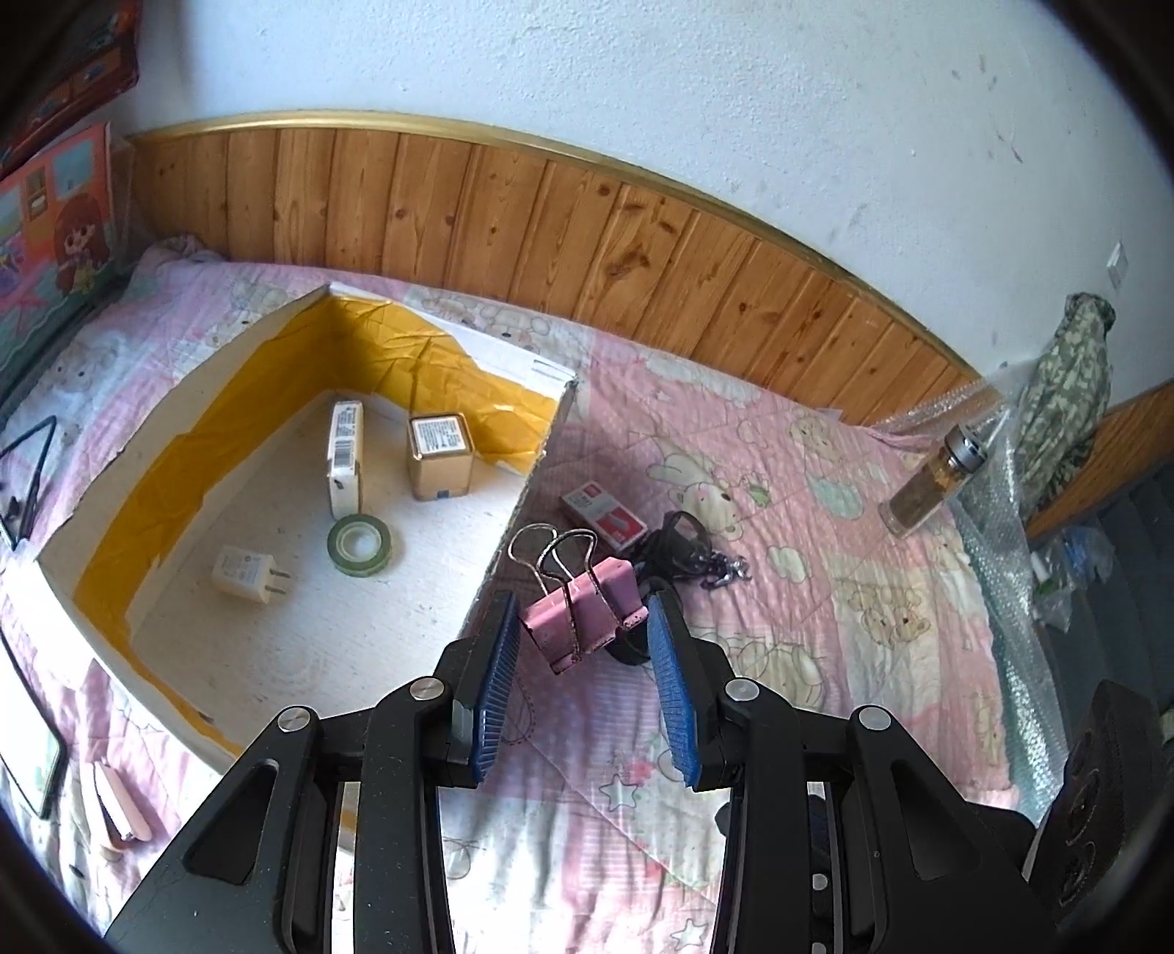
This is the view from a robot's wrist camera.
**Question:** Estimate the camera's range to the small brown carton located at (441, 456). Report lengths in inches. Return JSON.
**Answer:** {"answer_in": 12.5}

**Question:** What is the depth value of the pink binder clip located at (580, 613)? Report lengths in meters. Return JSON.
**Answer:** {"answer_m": 0.125}

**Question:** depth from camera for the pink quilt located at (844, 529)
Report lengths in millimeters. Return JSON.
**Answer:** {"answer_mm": 503}

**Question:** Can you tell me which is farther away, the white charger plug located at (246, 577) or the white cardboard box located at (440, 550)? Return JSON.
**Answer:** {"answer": "white cardboard box"}

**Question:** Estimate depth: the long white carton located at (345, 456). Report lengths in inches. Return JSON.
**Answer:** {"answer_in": 11.1}

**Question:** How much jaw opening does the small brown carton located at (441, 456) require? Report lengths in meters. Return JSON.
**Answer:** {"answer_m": 0.046}

